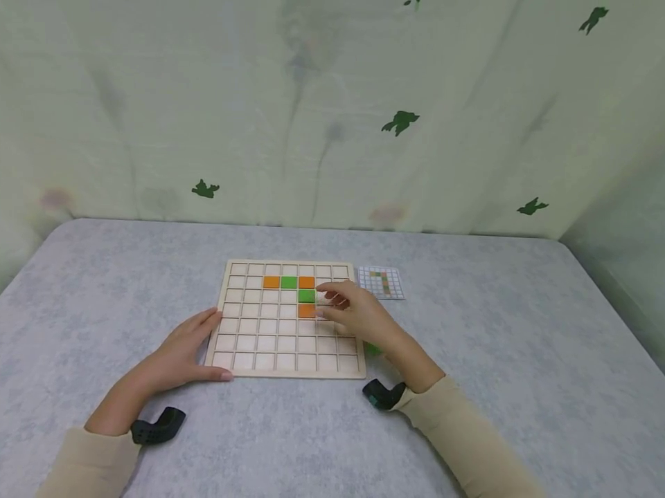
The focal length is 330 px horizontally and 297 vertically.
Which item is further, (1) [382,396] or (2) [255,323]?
(2) [255,323]

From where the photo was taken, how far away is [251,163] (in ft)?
1.769

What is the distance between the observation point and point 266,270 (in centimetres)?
56.9

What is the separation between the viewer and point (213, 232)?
24.65 inches

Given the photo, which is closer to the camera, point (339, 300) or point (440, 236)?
point (339, 300)

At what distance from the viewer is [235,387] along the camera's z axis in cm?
43.1

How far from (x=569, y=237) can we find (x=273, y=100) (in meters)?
0.649

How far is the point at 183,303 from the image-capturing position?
50.9cm

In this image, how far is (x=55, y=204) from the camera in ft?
1.870

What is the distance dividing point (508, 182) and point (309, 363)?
1.595 feet

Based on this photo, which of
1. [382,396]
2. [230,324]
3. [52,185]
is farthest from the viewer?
[52,185]

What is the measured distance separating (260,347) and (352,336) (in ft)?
0.449

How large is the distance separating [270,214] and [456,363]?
1.367ft

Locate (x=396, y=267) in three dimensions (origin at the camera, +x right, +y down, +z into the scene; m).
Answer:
(0.114, 0.037, 0.612)

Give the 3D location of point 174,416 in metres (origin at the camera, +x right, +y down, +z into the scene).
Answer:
(-0.187, 0.222, 0.379)

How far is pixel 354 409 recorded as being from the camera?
0.434 m

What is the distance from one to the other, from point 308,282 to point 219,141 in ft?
0.948

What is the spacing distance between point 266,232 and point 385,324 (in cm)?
31.8

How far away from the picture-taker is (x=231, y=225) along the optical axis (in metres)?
0.645

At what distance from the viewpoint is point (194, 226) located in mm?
635

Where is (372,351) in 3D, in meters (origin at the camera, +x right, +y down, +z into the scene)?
(0.057, 0.164, 0.482)

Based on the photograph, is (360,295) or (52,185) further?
(52,185)

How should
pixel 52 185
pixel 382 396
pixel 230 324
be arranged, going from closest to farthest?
1. pixel 382 396
2. pixel 230 324
3. pixel 52 185
